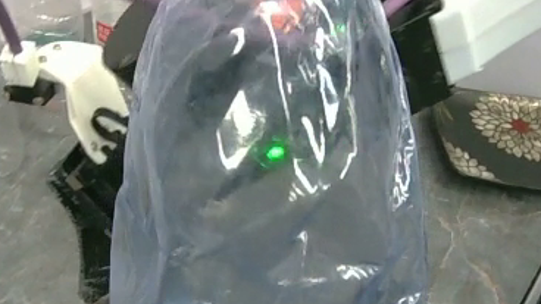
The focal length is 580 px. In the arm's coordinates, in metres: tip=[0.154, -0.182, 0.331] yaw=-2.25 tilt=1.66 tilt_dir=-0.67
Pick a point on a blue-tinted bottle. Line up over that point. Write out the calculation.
Blue-tinted bottle: at (268, 228)
Going straight down, the gripper lands: below the picture
Error right in the picture ≈ -0.007 m
Error up in the picture ≈ -0.038 m, after correcting for the viewing angle (in raw pixels, the point is above the landing spot)
Picture right, in the arm's axes = (cos(yaw), sin(yaw)) = (cos(-2.25), sin(-2.25)) = (-0.628, -0.778)
Picture up, in the arm's axes = (-sin(yaw), cos(yaw)) = (0.778, -0.628)
Move = error right × picture right + error up × picture up = -0.007 × (-0.628, -0.778) + (-0.038) × (0.778, -0.628) = (-0.025, 0.029) m
Goal = tip + move = (0.154, -0.182) + (-0.025, 0.029) = (0.129, -0.153) m
Length of the move = √((-0.025)² + 0.029²) = 0.038 m
Lined up to begin with (within 0.02 m)? 0.038 ≥ 0.02, so no
